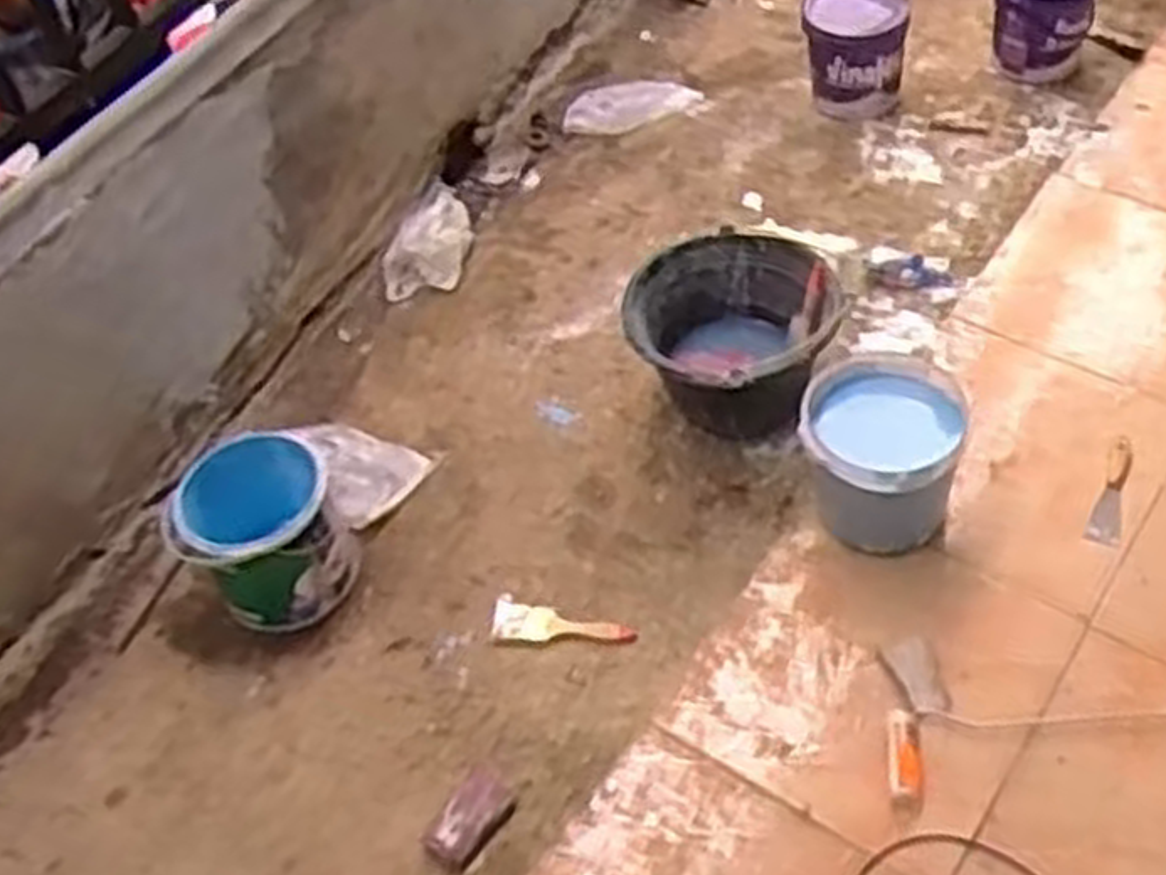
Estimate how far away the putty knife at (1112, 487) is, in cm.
182.5
